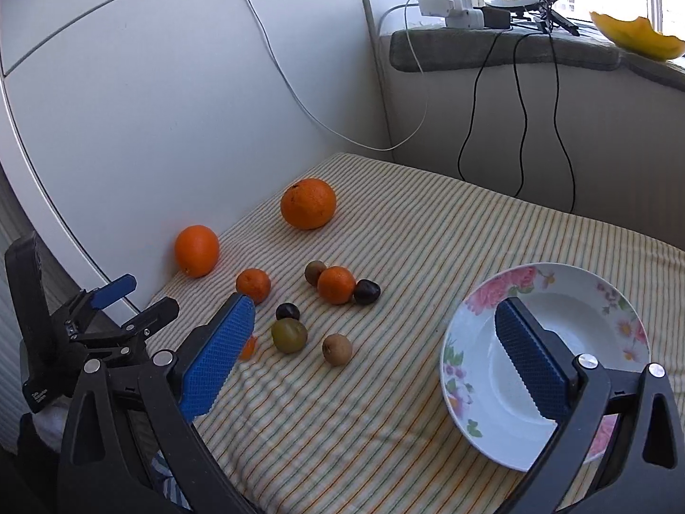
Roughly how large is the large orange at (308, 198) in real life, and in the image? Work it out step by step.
True size ≈ 6.5 cm
Opposite edges: (308, 179), (308, 229)
Size in the image = 229 - 179 = 50 px
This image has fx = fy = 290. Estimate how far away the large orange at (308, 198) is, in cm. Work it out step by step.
Distance from the camera = focal length × true size / size in the image = 290 × 6.5 / 50 = 37.7 cm
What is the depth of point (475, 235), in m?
0.316
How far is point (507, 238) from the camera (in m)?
0.302
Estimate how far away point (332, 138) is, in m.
0.529
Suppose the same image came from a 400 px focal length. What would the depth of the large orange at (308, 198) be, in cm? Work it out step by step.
Distance from the camera = focal length × true size / size in the image = 400 × 6.5 / 50 = 52.0 cm
